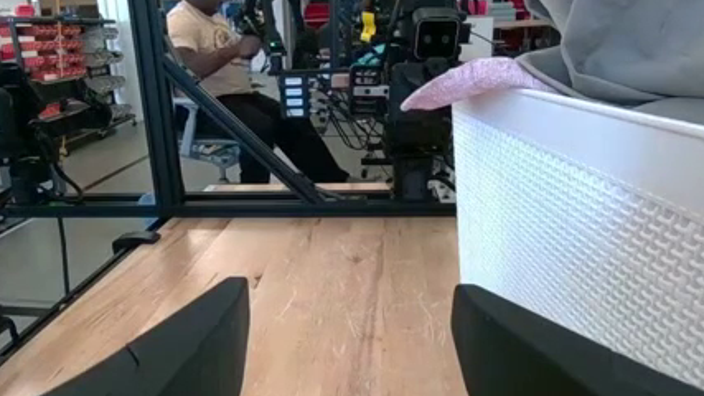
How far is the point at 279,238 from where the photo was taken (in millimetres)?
728

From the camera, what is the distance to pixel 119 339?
46.9 cm

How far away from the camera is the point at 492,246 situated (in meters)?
0.325

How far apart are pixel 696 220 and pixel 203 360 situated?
161mm

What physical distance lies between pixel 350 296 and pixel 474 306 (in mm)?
466

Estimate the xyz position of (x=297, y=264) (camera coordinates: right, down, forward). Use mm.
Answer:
(-66, 80, 636)

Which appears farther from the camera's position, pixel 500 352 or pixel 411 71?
pixel 411 71

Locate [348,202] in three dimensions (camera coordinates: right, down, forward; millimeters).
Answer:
(-7, 7, 824)

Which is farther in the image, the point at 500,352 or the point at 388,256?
the point at 388,256

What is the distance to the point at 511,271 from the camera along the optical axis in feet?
1.005

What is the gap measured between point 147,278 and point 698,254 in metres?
0.557

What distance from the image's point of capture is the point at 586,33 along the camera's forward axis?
0.783 feet

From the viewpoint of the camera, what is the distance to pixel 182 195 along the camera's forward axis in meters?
0.873

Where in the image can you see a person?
(208, 42)

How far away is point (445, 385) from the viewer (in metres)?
0.408

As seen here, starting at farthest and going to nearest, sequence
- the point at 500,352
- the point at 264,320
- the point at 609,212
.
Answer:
the point at 264,320
the point at 609,212
the point at 500,352

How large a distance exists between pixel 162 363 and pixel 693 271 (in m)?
0.172

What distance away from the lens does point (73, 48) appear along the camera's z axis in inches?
180.47
